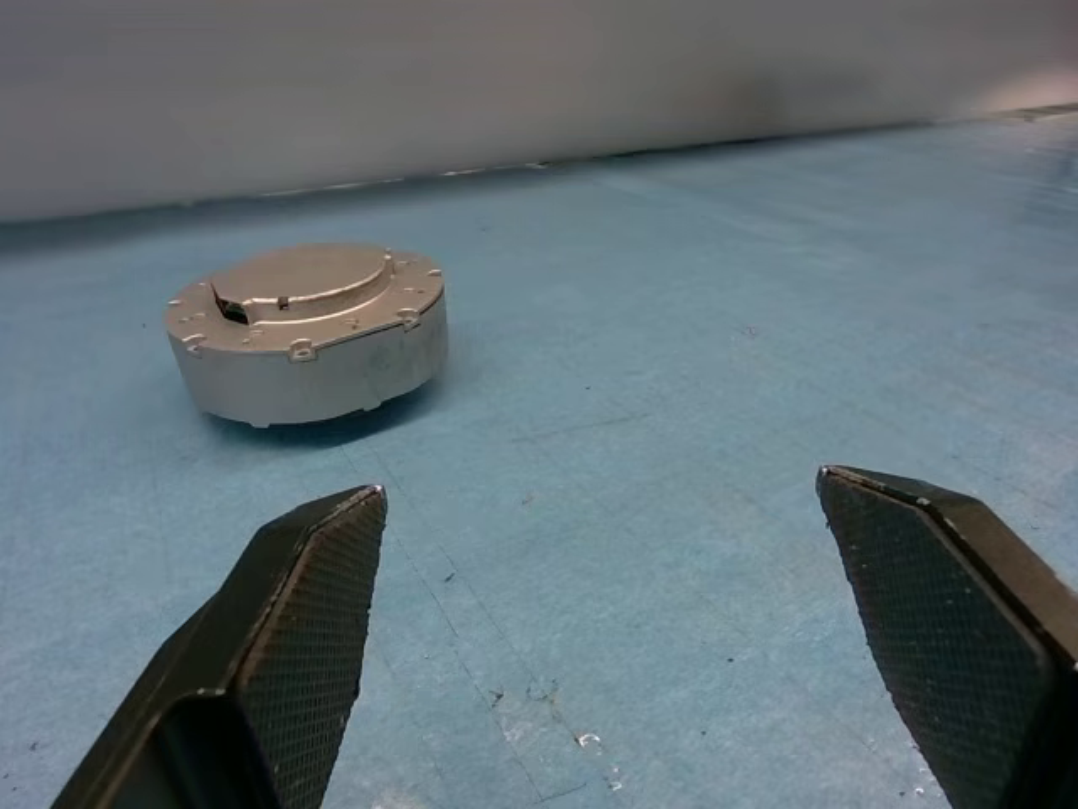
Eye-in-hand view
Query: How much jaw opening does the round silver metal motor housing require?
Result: About 8.9 cm, judging by the image.
